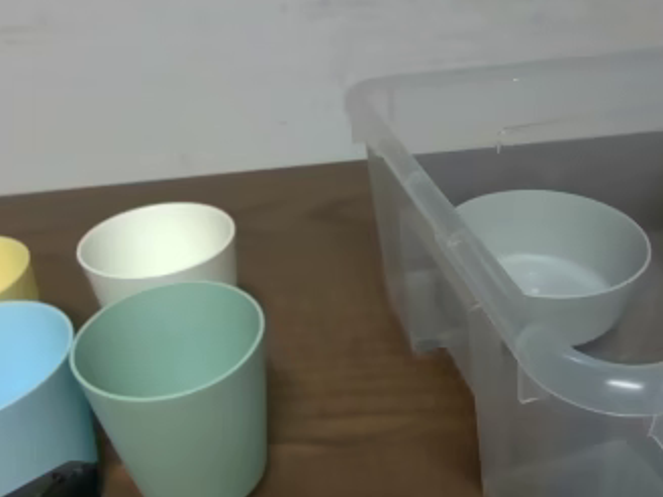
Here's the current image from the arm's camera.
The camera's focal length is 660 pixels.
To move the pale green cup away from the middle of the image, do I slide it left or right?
left
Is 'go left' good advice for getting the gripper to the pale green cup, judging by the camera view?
yes
